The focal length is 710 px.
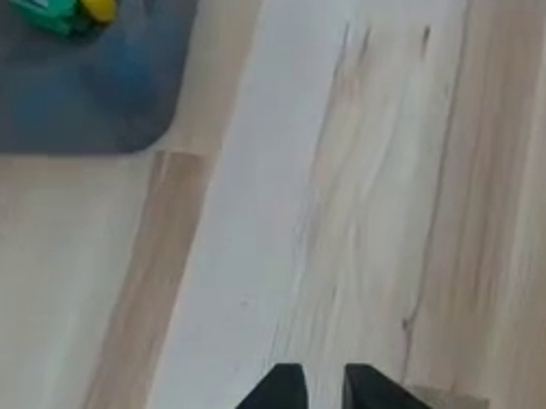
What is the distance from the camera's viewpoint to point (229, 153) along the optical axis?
32.3 centimetres

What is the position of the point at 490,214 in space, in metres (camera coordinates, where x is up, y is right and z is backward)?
(-0.004, 0.087, -0.285)

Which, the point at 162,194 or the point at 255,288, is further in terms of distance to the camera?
the point at 162,194

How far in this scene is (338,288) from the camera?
0.935ft

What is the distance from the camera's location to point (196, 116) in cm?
33.6

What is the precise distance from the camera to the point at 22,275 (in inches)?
12.58

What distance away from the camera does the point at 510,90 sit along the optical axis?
1.007ft

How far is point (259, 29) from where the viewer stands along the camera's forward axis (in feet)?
1.146

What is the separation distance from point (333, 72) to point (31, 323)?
0.177 meters

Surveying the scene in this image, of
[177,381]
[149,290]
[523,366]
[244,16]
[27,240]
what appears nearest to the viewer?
[523,366]

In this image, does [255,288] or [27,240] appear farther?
[27,240]

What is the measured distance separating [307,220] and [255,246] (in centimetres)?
2.5

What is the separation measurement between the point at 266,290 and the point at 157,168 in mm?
81

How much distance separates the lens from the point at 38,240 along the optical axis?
325 mm

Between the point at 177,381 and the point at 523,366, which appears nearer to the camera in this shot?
the point at 523,366

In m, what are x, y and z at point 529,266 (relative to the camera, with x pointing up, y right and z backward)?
(-0.024, 0.099, -0.273)

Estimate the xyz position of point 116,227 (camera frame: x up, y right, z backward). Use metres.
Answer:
(-0.011, -0.071, -0.319)

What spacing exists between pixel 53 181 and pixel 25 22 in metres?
0.100

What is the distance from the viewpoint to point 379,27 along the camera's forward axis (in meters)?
0.335

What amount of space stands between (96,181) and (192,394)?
11.4 cm

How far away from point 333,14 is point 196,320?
0.160 meters

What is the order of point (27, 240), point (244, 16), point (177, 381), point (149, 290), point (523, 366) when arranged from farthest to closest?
point (244, 16) > point (27, 240) > point (149, 290) > point (177, 381) > point (523, 366)

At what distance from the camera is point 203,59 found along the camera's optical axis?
349mm
